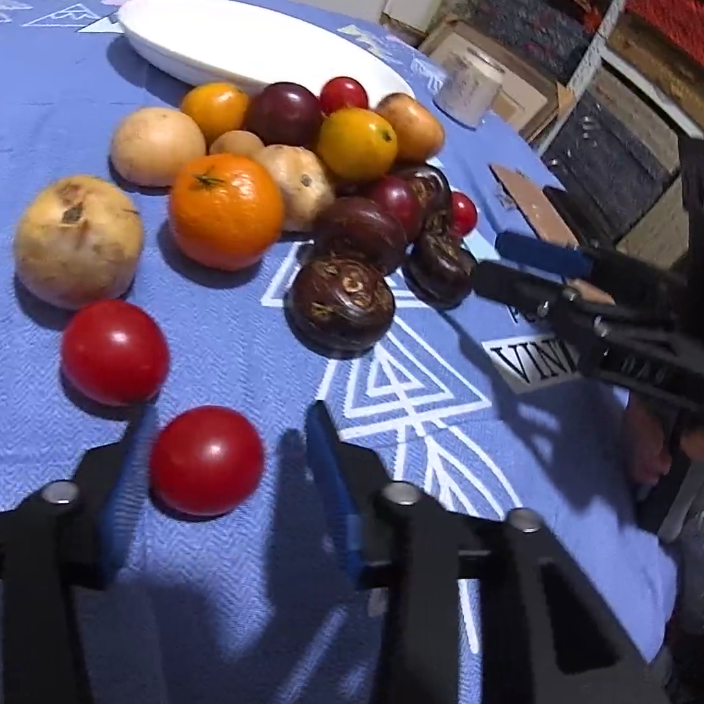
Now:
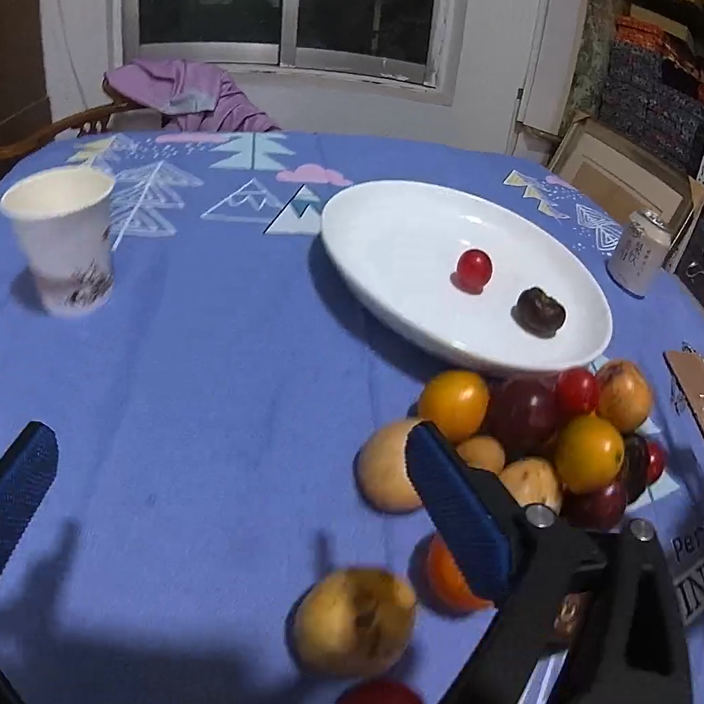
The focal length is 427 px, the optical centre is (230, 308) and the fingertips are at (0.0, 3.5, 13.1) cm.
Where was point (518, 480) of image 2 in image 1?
[269, 153]
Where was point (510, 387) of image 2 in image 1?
[268, 89]
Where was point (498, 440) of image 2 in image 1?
[256, 134]
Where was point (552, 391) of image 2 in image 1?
[315, 95]
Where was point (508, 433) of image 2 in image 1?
[267, 128]
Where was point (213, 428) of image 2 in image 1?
out of view
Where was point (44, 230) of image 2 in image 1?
out of view
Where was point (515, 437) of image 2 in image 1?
[275, 131]
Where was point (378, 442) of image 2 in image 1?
[124, 119]
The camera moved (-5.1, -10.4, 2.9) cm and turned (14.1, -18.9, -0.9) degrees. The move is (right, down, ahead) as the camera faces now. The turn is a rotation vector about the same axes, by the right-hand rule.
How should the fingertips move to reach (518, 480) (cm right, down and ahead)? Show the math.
In image 1: (269, 153)
Lens distortion: too large to triangulate
Depth ≈ 15.2 cm
Right of the camera ≈ 13.3 cm
Down from the camera ≈ 7.9 cm
From the fingertips = (right, down, depth) - fingertips = (13.3, 7.9, 15.2) - (0.0, 3.5, 13.1) = (13.3, 4.4, 2.1) cm
Between the fingers? no
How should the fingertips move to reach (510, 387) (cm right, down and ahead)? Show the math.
In image 1: (268, 89)
Lens distortion: too large to triangulate
Depth ≈ 17.9 cm
Right of the camera ≈ 14.1 cm
Down from the camera ≈ 4.0 cm
From the fingertips = (right, down, depth) - fingertips = (14.1, 4.0, 17.9) - (0.0, 3.5, 13.1) = (14.1, 0.5, 4.8) cm
Between the fingers? no
